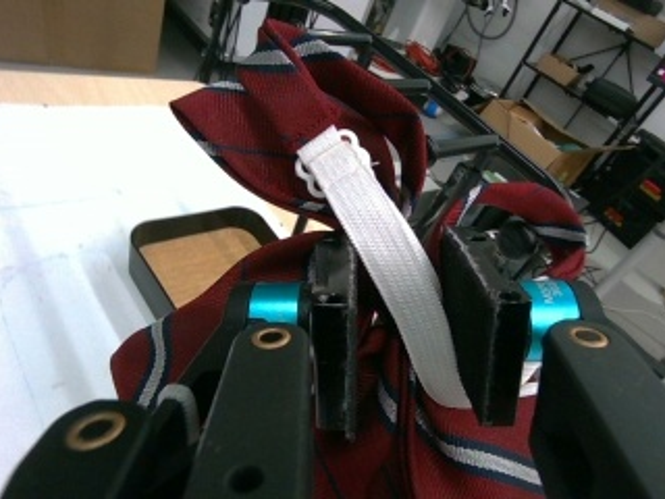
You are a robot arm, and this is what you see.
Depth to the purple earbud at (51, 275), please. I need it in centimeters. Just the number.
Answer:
no purple earbud in view
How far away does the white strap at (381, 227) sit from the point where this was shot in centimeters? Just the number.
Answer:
9.5
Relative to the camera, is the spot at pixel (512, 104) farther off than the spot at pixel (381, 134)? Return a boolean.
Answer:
true
